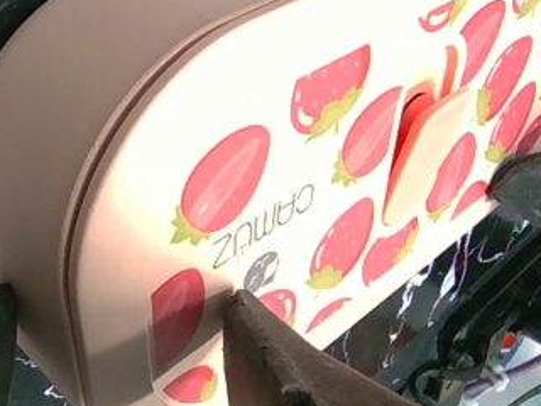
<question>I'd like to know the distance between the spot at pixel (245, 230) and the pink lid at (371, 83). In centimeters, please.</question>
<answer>My estimate is 3.8 cm.</answer>
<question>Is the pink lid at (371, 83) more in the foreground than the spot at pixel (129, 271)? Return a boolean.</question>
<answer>False</answer>
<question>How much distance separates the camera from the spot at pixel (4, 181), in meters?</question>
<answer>Looks like 0.124 m.</answer>
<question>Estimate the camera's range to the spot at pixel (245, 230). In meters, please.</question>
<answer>I'd estimate 0.140 m.</answer>
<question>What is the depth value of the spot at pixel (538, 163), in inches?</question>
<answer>I'd estimate 8.7 in.</answer>
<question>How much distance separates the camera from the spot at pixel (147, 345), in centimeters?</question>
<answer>That's 13.3 cm.</answer>
